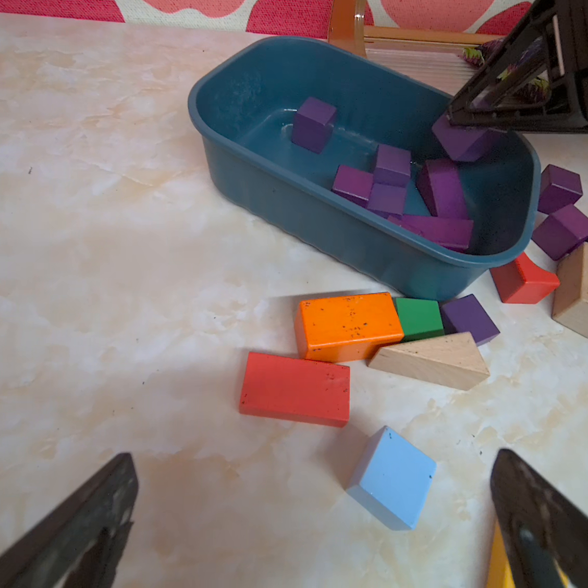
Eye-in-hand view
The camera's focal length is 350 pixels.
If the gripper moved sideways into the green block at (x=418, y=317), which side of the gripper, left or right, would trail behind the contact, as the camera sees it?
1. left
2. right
1
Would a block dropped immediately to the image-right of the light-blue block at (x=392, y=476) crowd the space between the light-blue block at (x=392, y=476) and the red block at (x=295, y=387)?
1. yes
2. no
2
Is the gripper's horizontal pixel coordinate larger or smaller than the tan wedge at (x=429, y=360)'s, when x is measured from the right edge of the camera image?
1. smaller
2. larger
2
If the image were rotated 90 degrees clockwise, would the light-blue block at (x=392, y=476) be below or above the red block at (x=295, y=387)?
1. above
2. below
2
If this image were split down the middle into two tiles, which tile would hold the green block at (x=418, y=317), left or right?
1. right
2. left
1
